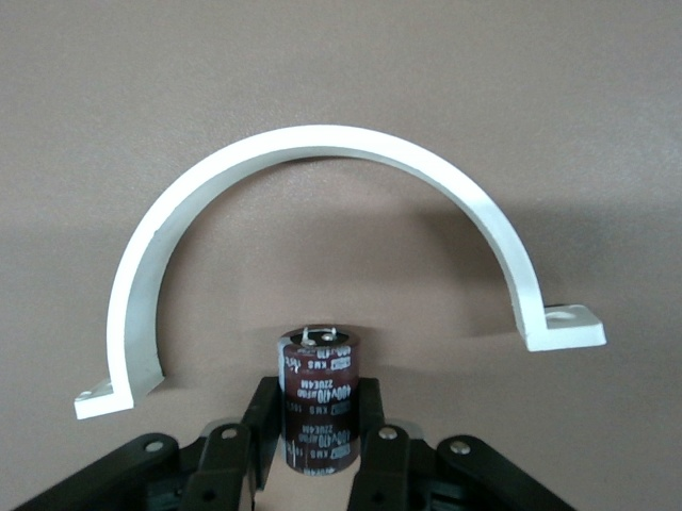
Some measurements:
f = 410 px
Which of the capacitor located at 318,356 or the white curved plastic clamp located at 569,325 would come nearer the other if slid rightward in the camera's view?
The capacitor.

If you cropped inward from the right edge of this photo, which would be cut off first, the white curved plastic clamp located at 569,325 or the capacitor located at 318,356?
The white curved plastic clamp.

